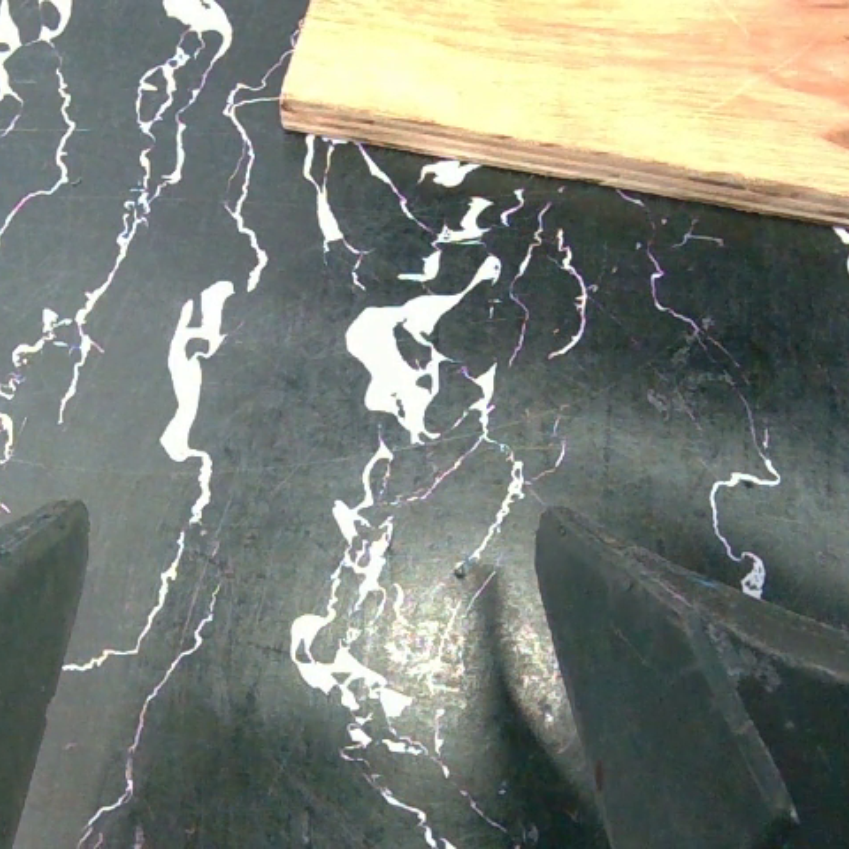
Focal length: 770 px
### distance left right from fingers to the brown wooden board at (754,105)?
A. right: 123mm
B. left: 123mm
A. right: 123mm

### Find the depth of the brown wooden board at (754,105).
A. 141mm
B. 313mm
C. 466mm
D. 210mm
D. 210mm

